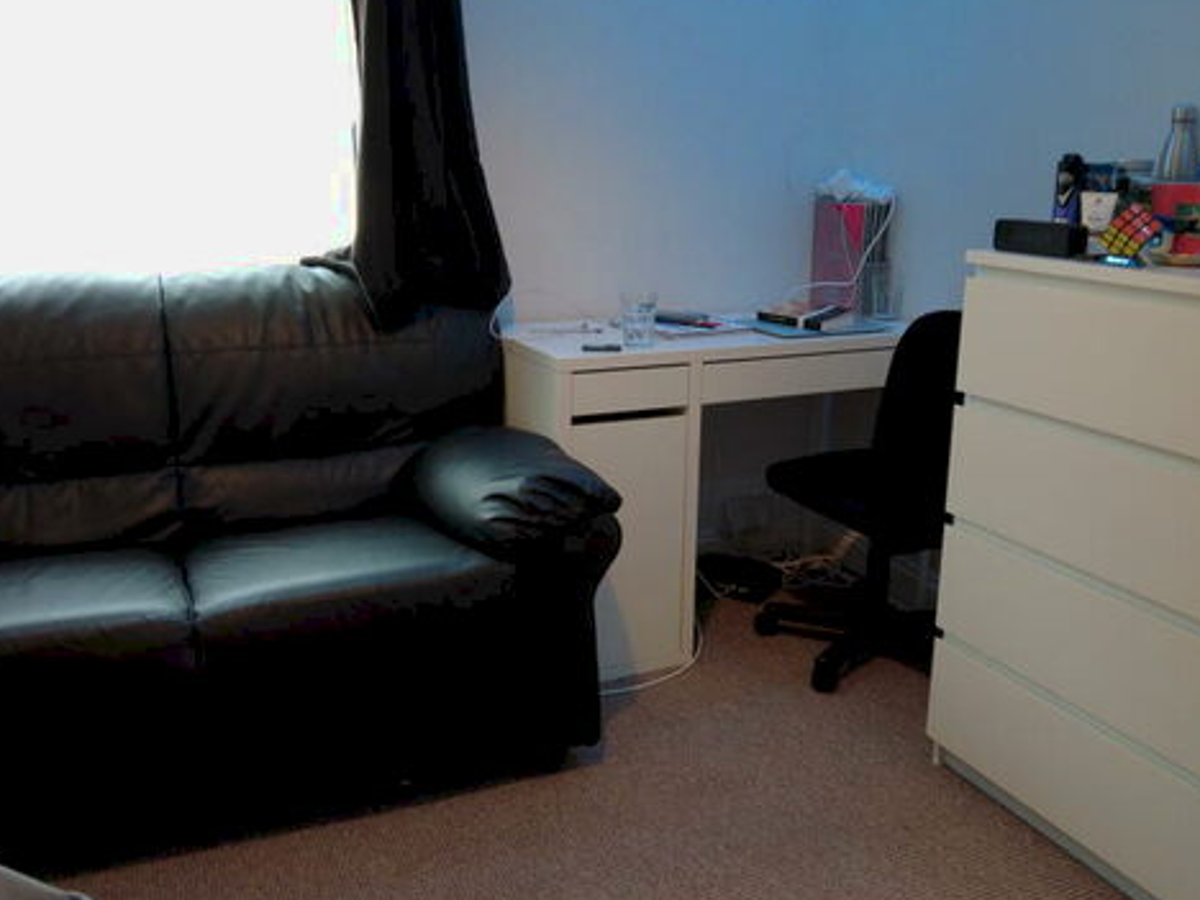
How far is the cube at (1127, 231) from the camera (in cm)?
166.0
